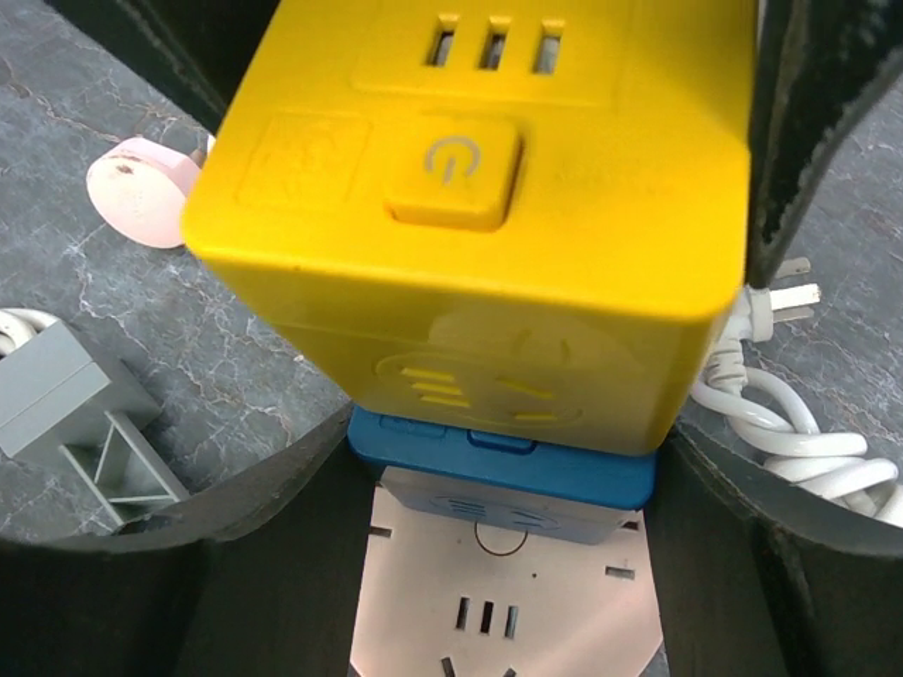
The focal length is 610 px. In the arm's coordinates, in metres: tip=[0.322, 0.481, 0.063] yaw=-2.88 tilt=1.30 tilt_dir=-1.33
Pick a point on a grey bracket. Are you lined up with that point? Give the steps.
Grey bracket: at (62, 405)
Where the gripper would land if it went straight down: (508, 409)
Gap right in the picture ~ -0.126 m
Gap up in the picture ~ 0.008 m
Picture right, in the arm's axes = (cos(yaw), sin(yaw)) = (cos(-2.88), sin(-2.88)) = (-0.966, -0.259)
Picture up, in the arm's axes = (-sin(yaw), cos(yaw)) = (0.259, -0.966)
Move = gap right * picture right + gap up * picture up = -0.126 * (-0.966, -0.259) + 0.008 * (0.259, -0.966) = (0.124, 0.025) m
Target = tip + move = (0.322, 0.481) + (0.124, 0.025) = (0.446, 0.506) m
Length of the move = sqrt(0.124**2 + 0.025**2) = 0.126 m
Lined up (within 0.02 m)? 0.126 >= 0.02, so no
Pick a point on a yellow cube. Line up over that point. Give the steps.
Yellow cube: at (466, 210)
Where the gripper would land if it went straight down: (508, 409)
Gap right in the picture ~ -0.009 m
Gap up in the picture ~ -0.009 m (measured parallel to the ground, though from here the point appears above the landing spot)
Picture right, in the arm's axes = (cos(yaw), sin(yaw)) = (cos(-2.88), sin(-2.88)) = (-0.966, -0.259)
Picture up, in the arm's axes = (-sin(yaw), cos(yaw)) = (0.259, -0.966)
Move = gap right * picture right + gap up * picture up = -0.009 * (-0.966, -0.259) + (-0.009) * (0.259, -0.966) = (0.006, 0.011) m
Target = tip + move = (0.322, 0.481) + (0.006, 0.011) = (0.328, 0.492) m
Length of the move = sqrt(0.006**2 + 0.011**2) = 0.013 m
Lined up before the move (within 0.02 m)? 0.013 < 0.02, so yes
